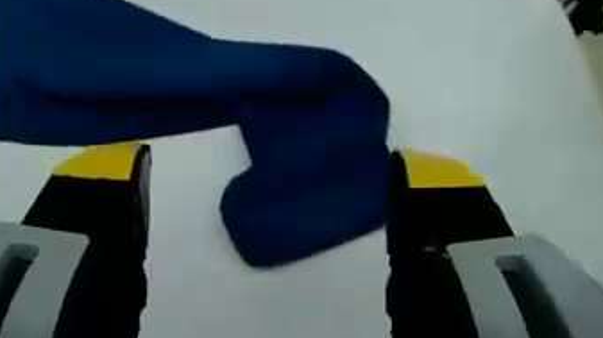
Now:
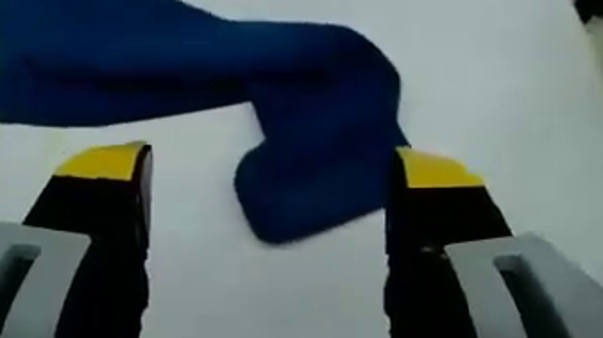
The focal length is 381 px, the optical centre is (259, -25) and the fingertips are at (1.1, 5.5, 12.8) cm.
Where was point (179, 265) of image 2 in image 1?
[172, 283]
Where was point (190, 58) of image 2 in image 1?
[179, 78]
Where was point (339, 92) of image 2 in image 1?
[326, 115]
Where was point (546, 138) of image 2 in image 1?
[538, 154]
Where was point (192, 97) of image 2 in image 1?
[180, 118]
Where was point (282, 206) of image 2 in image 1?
[269, 229]
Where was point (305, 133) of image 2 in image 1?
[292, 156]
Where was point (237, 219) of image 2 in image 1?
[224, 242]
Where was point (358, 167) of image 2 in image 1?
[347, 189]
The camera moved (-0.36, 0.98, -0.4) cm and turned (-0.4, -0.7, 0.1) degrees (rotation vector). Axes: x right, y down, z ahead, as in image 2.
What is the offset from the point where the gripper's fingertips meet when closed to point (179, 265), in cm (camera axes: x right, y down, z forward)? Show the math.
Match in image 1: (172, 283)
Lens distortion: too large to triangulate
Estimated depth: about 13.7 cm
Right of the camera: about -3.7 cm
Down from the camera: about 13.5 cm
Offset = (right, down, depth) - fingertips = (-3.7, 13.5, 13.7) - (1.1, 5.5, 12.8) = (-4.8, 8.0, 0.9) cm
Between the fingers? no
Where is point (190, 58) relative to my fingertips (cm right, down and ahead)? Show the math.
Match in image 1: (179, 78)
Lens distortion: too large to triangulate
Estimated depth: about 20.8 cm
Right of the camera = (x - centre x) * depth / focal length = (190 - 259) * 20.8 / 381 = -3.8 cm
Down from the camera = (y - centre y) * depth / focal length = (58 - (-25)) * 20.8 / 381 = 4.5 cm
Offset = (right, down, depth) - fingertips = (-3.8, 4.5, 20.8) - (1.1, 5.5, 12.8) = (-4.9, -1.0, 8.0) cm
Between the fingers? no
